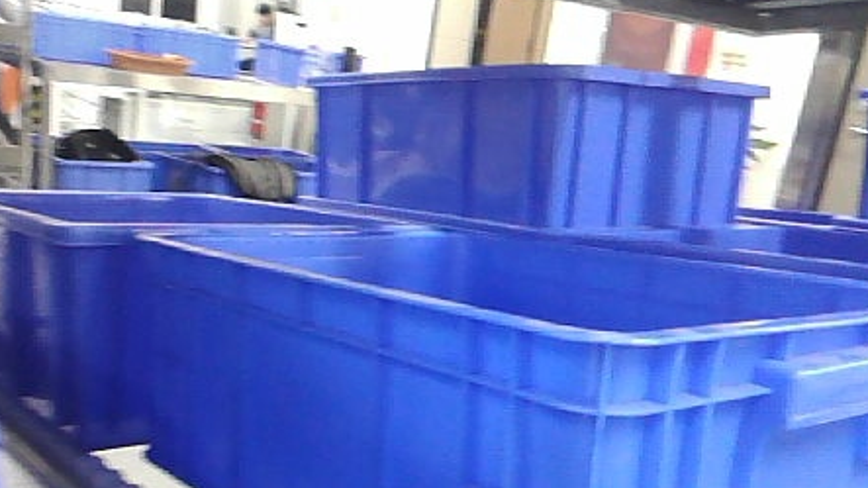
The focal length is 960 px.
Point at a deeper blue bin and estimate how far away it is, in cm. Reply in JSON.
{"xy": [565, 147], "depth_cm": 95.2}
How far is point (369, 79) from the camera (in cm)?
112.2
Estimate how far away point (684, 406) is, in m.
0.38
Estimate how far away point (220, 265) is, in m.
0.58
